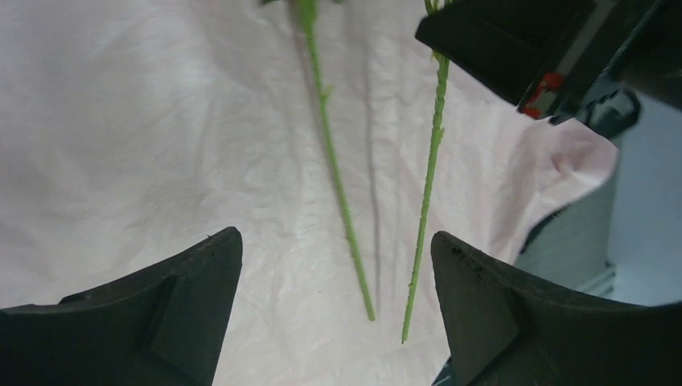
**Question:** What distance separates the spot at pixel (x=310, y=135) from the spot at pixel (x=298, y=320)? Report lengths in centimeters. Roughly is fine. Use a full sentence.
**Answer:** The spot at pixel (x=298, y=320) lies at a distance from the spot at pixel (x=310, y=135) of about 15 cm.

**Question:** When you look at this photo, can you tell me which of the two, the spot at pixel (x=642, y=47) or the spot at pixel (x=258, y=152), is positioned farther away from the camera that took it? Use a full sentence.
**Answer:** Between the spot at pixel (x=642, y=47) and the spot at pixel (x=258, y=152), the one lying at greater depth is the spot at pixel (x=258, y=152).

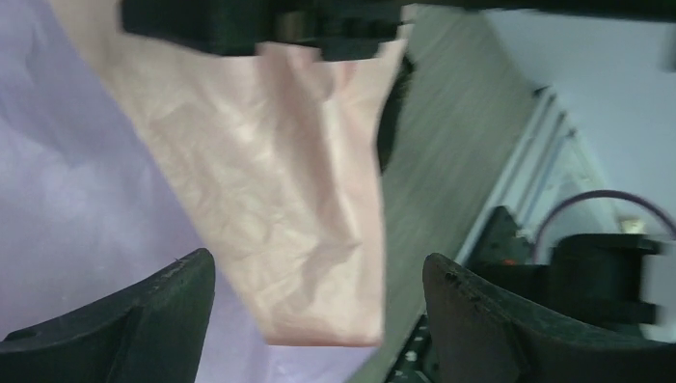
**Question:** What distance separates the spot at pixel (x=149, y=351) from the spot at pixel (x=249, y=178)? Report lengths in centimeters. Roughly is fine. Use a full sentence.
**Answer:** The spot at pixel (x=249, y=178) lies at a distance from the spot at pixel (x=149, y=351) of about 20 cm.

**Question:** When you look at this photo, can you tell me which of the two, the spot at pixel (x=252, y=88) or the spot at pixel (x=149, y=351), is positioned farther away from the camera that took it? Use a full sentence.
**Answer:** Between the spot at pixel (x=252, y=88) and the spot at pixel (x=149, y=351), the one lying at greater depth is the spot at pixel (x=252, y=88).

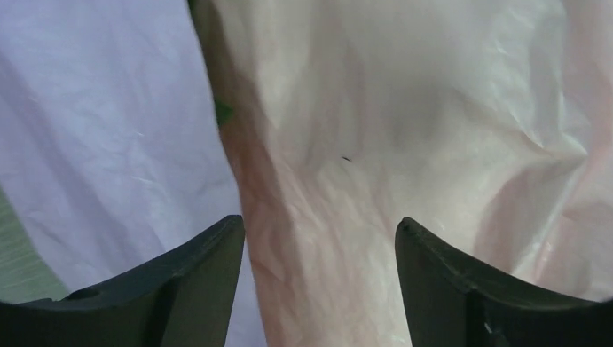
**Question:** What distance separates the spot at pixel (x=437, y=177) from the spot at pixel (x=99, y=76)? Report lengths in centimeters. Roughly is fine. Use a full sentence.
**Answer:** The spot at pixel (x=99, y=76) lies at a distance from the spot at pixel (x=437, y=177) of about 17 cm.

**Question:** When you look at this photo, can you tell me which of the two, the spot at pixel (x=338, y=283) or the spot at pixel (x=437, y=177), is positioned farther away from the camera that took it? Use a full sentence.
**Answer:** Between the spot at pixel (x=338, y=283) and the spot at pixel (x=437, y=177), the one lying at greater depth is the spot at pixel (x=338, y=283).

